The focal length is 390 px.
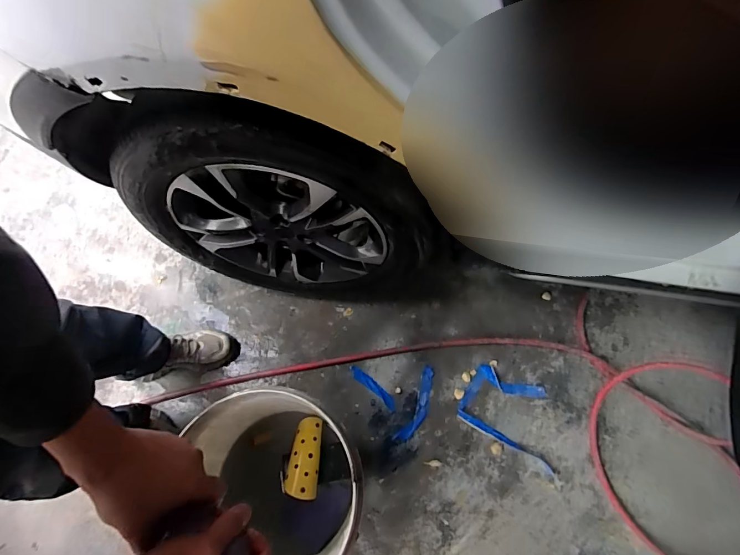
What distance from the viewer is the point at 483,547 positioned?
83.6cm

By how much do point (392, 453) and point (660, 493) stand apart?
1.900ft

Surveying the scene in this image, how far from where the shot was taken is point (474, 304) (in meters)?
1.047

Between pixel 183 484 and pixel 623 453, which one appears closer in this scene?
pixel 183 484

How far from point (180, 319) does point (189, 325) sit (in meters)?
0.032

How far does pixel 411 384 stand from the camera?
96.9 cm

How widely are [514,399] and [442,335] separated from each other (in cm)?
22.7

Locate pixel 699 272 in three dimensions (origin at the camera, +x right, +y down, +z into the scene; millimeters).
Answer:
(600, -10, 715)

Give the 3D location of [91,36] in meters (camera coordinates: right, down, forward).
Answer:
(-0.268, -0.232, 0.378)

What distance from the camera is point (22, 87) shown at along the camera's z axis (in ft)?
1.525

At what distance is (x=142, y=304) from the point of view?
105.7cm

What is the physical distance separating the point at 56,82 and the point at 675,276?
38.69 inches

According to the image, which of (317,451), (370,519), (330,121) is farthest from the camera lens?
(370,519)

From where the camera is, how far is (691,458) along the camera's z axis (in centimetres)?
85.2

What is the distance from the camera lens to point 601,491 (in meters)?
0.873

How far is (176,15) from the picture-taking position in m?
0.345

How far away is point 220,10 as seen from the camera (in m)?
0.337

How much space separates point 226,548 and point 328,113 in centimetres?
41.5

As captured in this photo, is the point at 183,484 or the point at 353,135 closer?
the point at 183,484

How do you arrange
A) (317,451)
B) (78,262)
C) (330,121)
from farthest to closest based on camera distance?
1. (78,262)
2. (317,451)
3. (330,121)

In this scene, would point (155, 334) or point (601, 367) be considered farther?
point (601, 367)

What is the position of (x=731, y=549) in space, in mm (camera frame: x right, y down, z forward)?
(725, 546, 788)

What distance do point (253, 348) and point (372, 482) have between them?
43.4 centimetres
